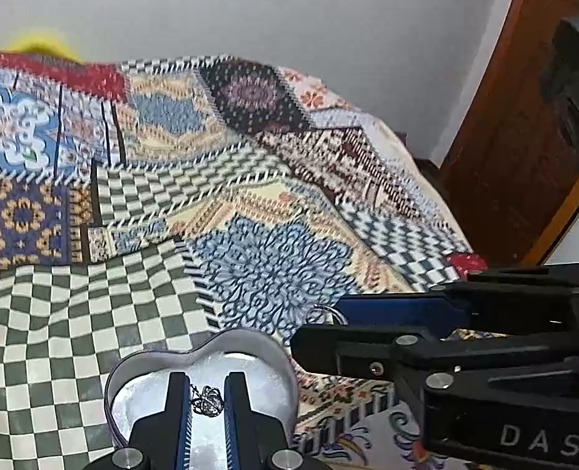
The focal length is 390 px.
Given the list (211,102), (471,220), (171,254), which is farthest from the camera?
(471,220)

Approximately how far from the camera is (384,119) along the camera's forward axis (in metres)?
1.865

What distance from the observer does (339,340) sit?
0.426ft

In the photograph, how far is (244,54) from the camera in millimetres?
1318

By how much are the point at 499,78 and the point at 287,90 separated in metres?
1.685

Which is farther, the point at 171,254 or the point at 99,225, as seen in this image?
the point at 99,225

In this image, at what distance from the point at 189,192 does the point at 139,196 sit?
0.182ft

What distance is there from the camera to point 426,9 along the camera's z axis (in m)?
1.496

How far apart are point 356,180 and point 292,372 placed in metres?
0.388

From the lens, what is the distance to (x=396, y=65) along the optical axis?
1.659m

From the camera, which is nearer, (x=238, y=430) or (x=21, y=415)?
(x=238, y=430)

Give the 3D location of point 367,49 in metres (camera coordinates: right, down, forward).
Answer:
(0.375, -0.816, 1.534)

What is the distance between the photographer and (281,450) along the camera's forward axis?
81 mm

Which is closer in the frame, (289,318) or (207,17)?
(289,318)

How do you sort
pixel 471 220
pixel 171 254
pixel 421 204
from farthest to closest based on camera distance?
pixel 471 220
pixel 421 204
pixel 171 254

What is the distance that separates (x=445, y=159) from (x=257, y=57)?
130.3 cm

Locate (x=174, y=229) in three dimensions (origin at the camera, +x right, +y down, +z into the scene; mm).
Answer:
(-97, -6, 316)

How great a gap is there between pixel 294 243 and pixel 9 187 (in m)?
0.273

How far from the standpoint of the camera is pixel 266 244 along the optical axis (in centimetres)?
31.4

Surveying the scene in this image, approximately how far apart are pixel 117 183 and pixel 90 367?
0.804 feet

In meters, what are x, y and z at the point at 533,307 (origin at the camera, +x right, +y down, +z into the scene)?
(0.098, 0.024, 0.128)

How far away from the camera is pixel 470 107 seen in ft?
6.312

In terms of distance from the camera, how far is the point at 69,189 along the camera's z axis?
0.338 meters
